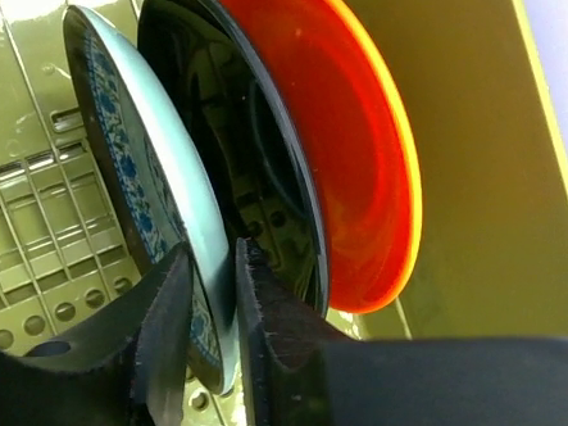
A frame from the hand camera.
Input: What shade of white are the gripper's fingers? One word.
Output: Black
Input: How far across, left or right, is the light blue plate at 133,157 from the jaws?
Output: Estimate: 35 mm left.
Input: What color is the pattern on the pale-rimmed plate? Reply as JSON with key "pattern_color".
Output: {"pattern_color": "blue"}
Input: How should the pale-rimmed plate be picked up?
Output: Grip it gently by the rim and lift it out without knocking the dishes beside it.
